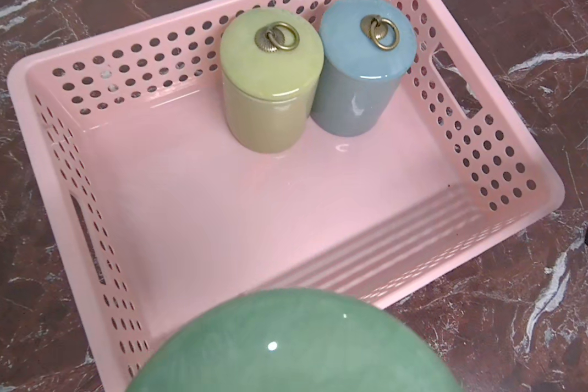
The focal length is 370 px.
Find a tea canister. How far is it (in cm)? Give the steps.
Location: (270, 43)
Edge pixels: (223, 80), (317, 80)
Size in pixels = 317 - 223 = 94 px
True size ≈ 7.0 cm
Depth = focal length × true size / size in pixels = 370 × 7.0 / 94 = 27.6 cm
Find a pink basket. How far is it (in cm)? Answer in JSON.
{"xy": [186, 222], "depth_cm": 32.3}
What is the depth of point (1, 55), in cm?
35.2
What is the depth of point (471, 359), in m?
0.32
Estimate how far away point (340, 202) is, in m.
0.34
